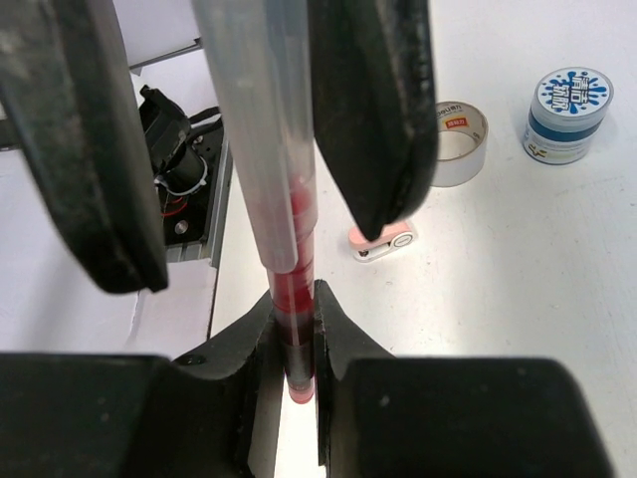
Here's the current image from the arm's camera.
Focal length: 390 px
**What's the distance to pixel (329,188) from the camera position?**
Approximately 48.0 cm.

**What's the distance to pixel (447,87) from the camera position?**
Approximately 49.5 cm.

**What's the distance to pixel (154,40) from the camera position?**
Approximately 70.4 cm.

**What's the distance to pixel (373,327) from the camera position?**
Approximately 38.9 cm.

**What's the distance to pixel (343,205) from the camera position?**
Approximately 46.2 cm.

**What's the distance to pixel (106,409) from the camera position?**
Approximately 3.1 cm.

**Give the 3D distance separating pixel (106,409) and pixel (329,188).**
Approximately 45.7 cm.

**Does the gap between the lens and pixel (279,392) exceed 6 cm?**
Yes.

